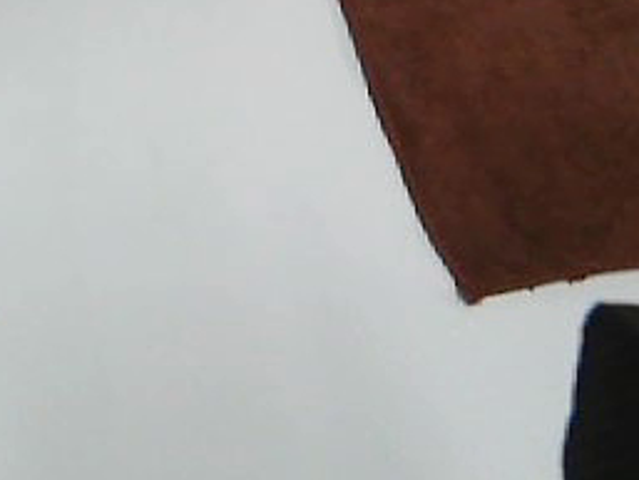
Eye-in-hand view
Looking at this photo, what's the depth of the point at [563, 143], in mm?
459 millimeters

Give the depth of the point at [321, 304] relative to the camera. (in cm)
41.3 centimeters

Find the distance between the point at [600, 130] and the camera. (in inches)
18.2 inches

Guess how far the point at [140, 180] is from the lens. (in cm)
43.4 centimeters

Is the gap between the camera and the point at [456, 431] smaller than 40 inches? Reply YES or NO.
YES

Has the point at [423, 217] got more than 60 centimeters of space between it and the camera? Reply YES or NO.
NO

